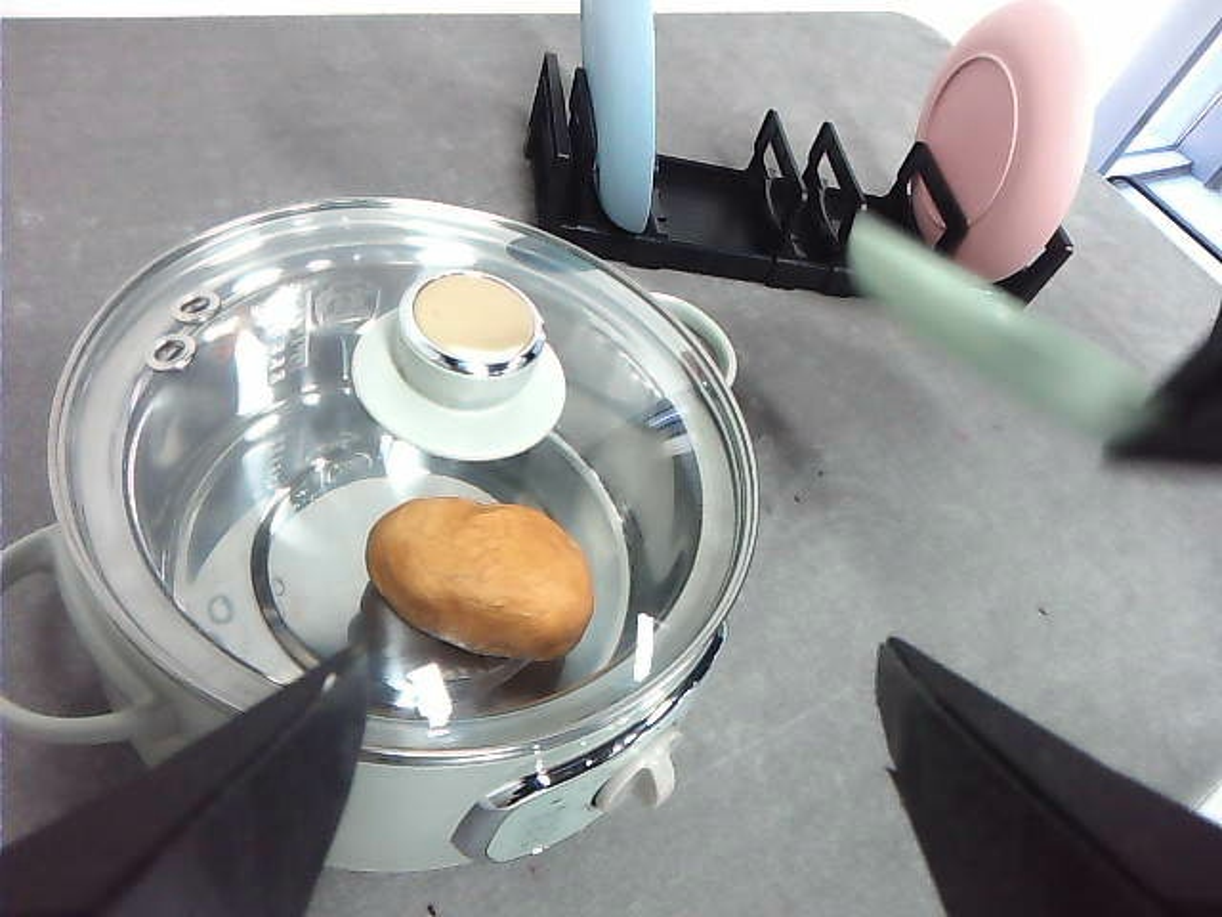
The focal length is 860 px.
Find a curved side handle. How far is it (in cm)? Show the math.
Position in the image: (697, 323)
Edge pixels: (671, 294), (736, 369)
Apparent size = √((736 - 671)² + (369 - 294)²) = 99 px
Real size ≈ 4.9 cm
Depth = focal length · real size / apparent size = 860 · 4.9 / 99 = 42.6 cm
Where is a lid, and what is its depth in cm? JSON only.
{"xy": [226, 472], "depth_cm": 35.1}
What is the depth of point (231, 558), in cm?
36.1
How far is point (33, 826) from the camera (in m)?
0.325
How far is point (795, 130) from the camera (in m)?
0.821
